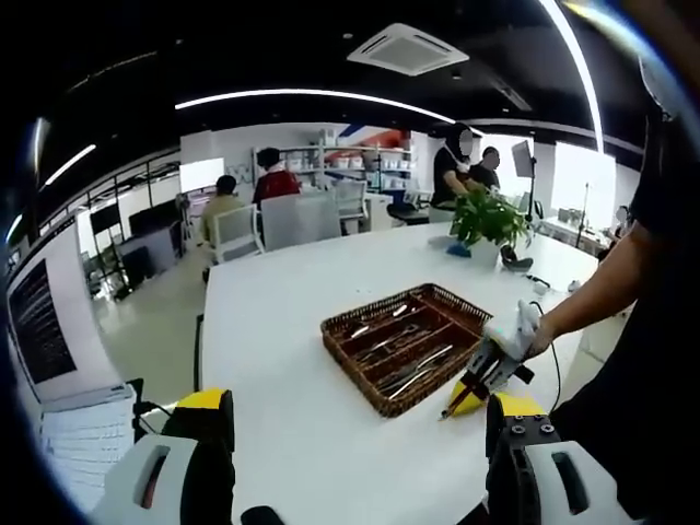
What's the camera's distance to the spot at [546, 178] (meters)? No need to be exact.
3.43 m
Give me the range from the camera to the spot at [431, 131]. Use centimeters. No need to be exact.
491 cm
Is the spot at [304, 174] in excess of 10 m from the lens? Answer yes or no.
No
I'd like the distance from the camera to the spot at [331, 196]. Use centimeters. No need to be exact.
131 cm
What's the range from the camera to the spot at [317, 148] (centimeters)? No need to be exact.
410 cm
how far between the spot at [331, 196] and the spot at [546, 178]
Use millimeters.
5000 mm
